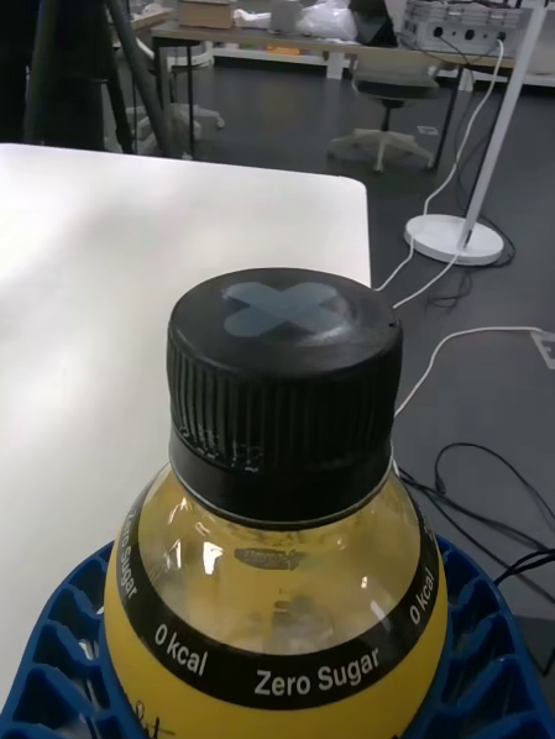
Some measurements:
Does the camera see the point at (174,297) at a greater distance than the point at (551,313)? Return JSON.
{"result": false}
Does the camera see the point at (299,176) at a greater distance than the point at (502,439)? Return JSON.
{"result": false}
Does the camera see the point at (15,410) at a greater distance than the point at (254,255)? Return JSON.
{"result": false}
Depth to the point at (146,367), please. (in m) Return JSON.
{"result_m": 0.373}
